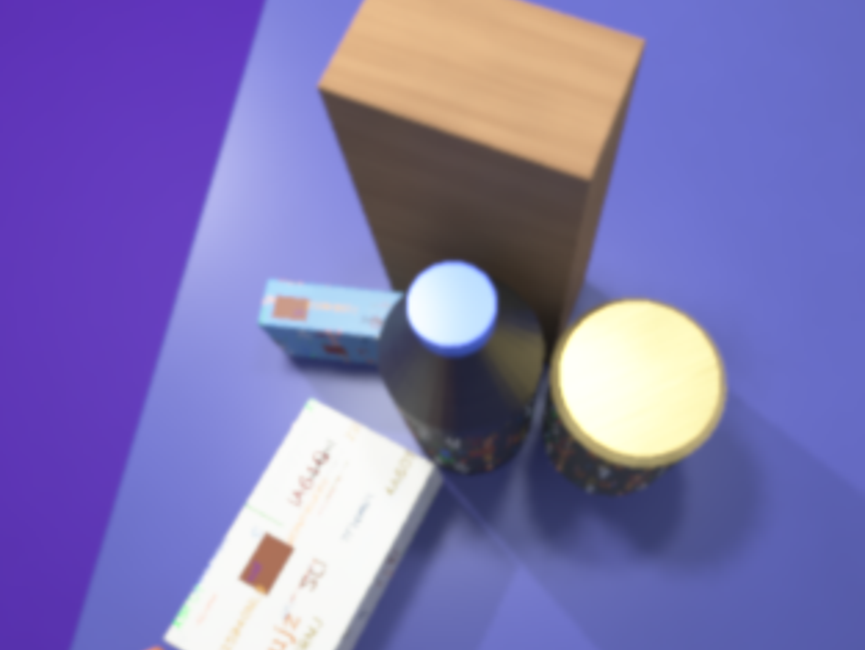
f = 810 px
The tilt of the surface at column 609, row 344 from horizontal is 0 deg.
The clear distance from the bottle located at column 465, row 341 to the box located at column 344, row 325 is 1cm.
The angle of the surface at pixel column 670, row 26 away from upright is 90 deg.
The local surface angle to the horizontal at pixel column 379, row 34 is 0 deg.
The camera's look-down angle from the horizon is 71 deg.
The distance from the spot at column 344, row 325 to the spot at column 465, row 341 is 15cm.
